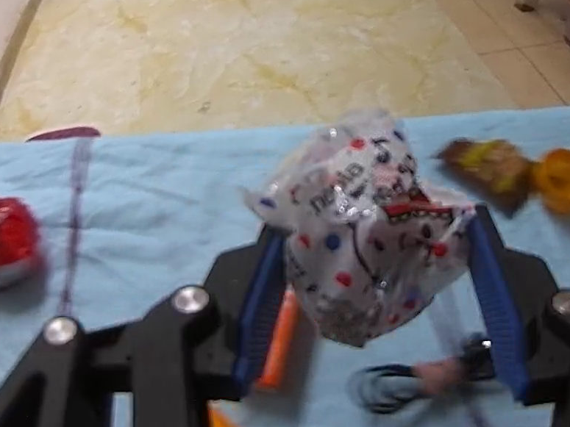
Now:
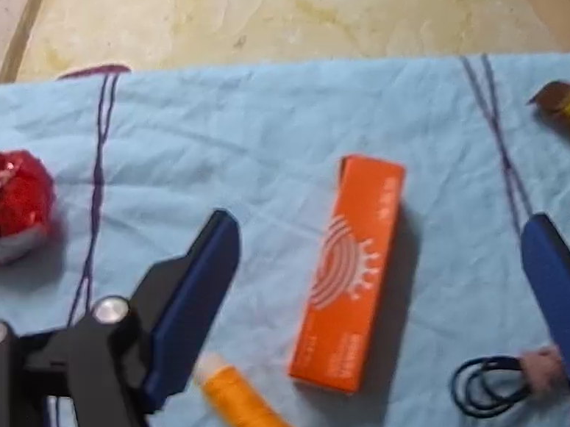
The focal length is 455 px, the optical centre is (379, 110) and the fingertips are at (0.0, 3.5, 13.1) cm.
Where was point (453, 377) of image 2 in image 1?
[360, 382]
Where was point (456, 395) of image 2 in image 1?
[363, 397]
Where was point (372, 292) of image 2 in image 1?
[291, 310]
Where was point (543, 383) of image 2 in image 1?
[435, 388]
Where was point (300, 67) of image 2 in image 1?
[244, 133]
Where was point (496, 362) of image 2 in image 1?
[393, 370]
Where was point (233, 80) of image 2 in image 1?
[184, 145]
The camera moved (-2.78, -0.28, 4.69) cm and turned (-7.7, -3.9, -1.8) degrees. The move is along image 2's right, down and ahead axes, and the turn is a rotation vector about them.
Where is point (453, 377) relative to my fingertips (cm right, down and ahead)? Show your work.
Match in image 1: (360, 382)
Lens distortion: significant, but it mostly cancels in the depth
With the camera's turn undone = (360, 382) rotated by (7.7, 3.9, 1.8) degrees = (384, 304)
Parallax in y = 304 − 377 = -73 px
Pixels from centre = 304 − 110 = 194 px
Depth = (focal length × move down − pixels from centre × move ahead) ÷ parallax = (455 × (-0.28) − 194 × 4.69) ÷ (-73) = (-127.4 − 909.86) ÷ (-73) = -1037.26 ÷ (-73) = 14.2 cm
Right of the camera ≈ 2.7 cm
Down from the camera ≈ 9.6 cm
From the fingertips = (right, down, depth) − fingertips = (2.7, 9.6, 14.2) − (0.0, 3.5, 13.1) = (2.7, 6.1, 1.1) cm
Is that point where the fingertips would close? no
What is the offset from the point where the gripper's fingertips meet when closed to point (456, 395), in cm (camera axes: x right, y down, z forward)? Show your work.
Match in image 1: (363, 397)
Lens distortion: significant, but it mostly cancels in the depth
With the camera's turn undone = (363, 397) rotated by (7.7, 3.9, 1.8) degrees = (387, 317)
Parallax in y = 317 − 395 = -78 px
Pixels from centre = 317 − 110 = 207 px
Depth = (focal length × move down − pixels from centre × move ahead) ÷ parallax = (455 × (-0.28) − 207 × 4.69) ÷ (-78) = (-127.4 − 970.83) ÷ (-78) = -1098.23 ÷ (-78) = 14.1 cm
Right of the camera ≈ 2.8 cm
Down from the camera ≈ 10.5 cm
From the fingertips = (right, down, depth) − fingertips = (2.8, 10.5, 14.1) − (0.0, 3.5, 13.1) = (2.8, 7.0, 1.0) cm
Is that point where the fingertips would close? no
